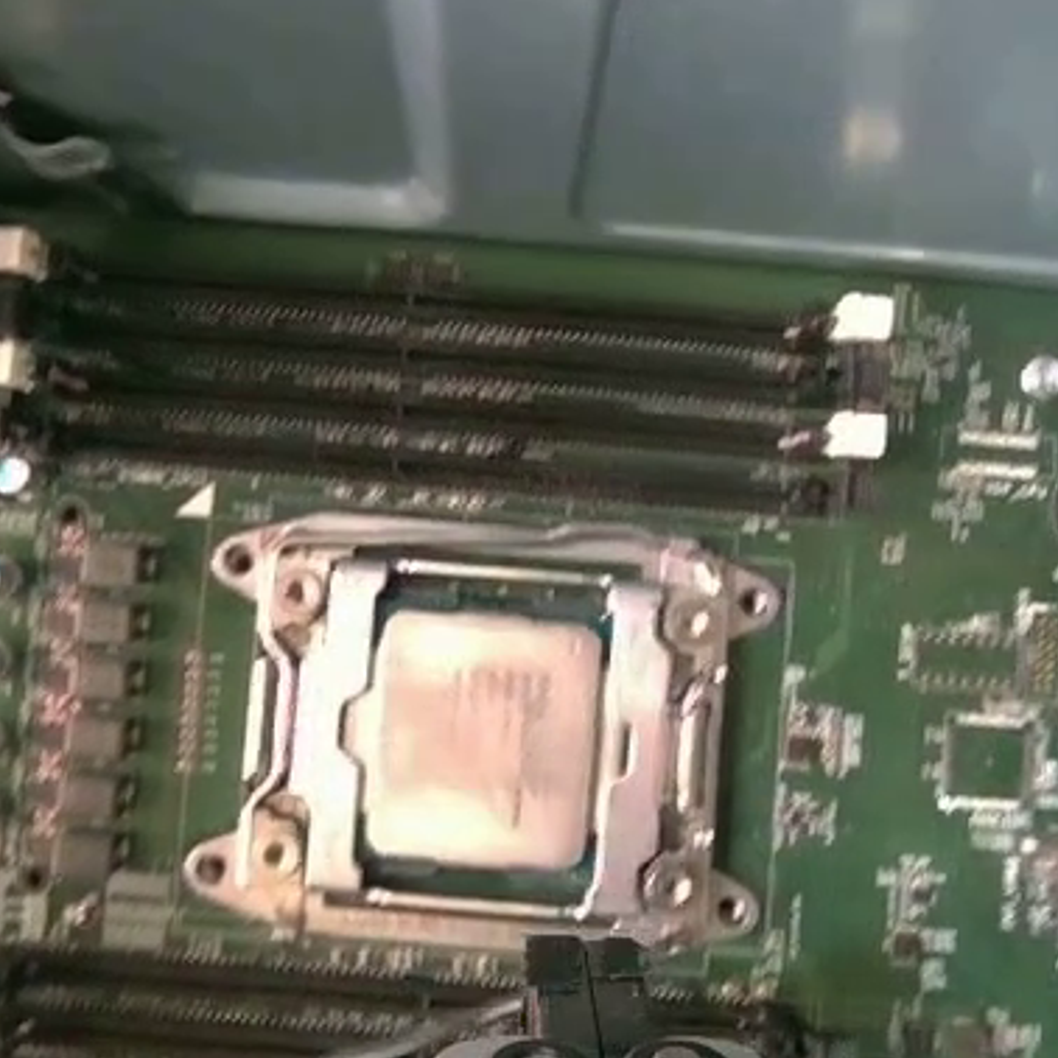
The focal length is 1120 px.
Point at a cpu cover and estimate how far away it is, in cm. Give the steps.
Pixel: (667, 717)
Endpoints: (248, 714), (717, 751)
Size in pixels = √((717 − 248)² + (751 − 714)²) = 470 px
Actual size ≈ 8.3 cm
Distance from the camera = focal length × actual size ÷ size in pixels = 1120 × 8.3 ÷ 470 = 19.8 cm
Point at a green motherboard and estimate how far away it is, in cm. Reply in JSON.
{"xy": [997, 633], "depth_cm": 20.4}
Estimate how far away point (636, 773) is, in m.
0.194
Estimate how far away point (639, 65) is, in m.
0.144
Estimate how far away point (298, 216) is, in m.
0.208
